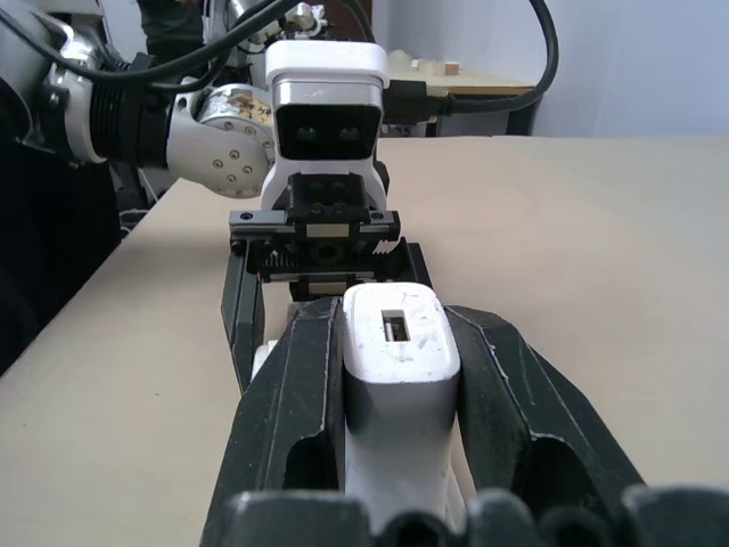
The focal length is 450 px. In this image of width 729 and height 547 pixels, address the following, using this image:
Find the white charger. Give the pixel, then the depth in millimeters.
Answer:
(399, 375), 79 millimeters

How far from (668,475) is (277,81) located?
0.659 feet

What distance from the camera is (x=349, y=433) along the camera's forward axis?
0.088 metres

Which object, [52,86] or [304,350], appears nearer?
[304,350]

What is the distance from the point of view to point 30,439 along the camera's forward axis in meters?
0.169

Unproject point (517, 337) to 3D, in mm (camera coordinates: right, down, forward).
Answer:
(26, 11, 75)

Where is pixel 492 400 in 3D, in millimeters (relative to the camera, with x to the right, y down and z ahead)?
(20, 19, 68)

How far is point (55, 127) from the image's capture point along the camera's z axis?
24.3 centimetres

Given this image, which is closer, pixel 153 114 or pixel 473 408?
pixel 473 408

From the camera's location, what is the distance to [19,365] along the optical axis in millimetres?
207

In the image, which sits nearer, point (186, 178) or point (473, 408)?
point (473, 408)

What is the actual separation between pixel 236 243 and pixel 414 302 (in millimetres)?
118

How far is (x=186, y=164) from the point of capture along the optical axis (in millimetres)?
266

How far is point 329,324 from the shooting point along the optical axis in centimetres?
8.0

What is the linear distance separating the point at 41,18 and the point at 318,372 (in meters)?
0.277

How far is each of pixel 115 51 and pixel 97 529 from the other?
243 mm

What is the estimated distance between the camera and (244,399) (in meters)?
0.064

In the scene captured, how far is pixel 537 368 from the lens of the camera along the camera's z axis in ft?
0.225
